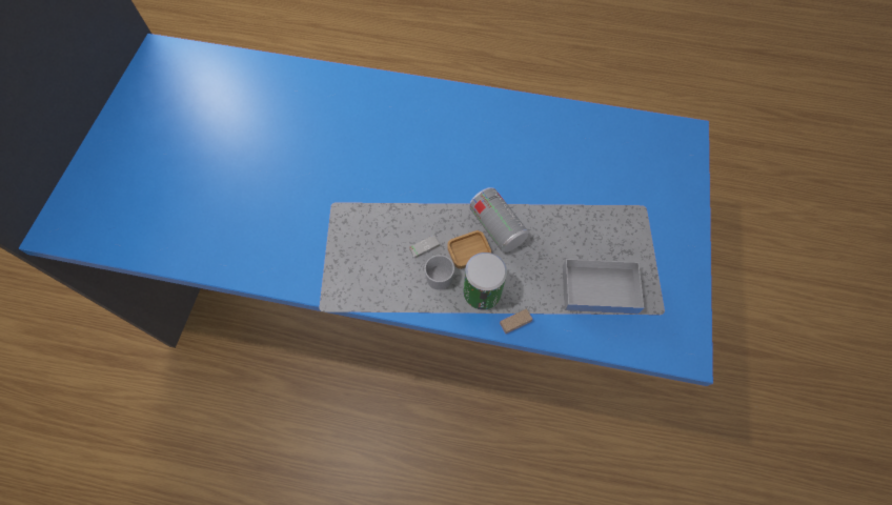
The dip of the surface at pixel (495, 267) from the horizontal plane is 0°.
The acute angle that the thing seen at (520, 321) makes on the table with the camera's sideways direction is 26°.
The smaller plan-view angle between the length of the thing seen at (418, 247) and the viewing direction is 60°.
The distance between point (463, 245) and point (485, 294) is 16 cm.
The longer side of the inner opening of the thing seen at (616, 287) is 14 cm.
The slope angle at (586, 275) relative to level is 0°.
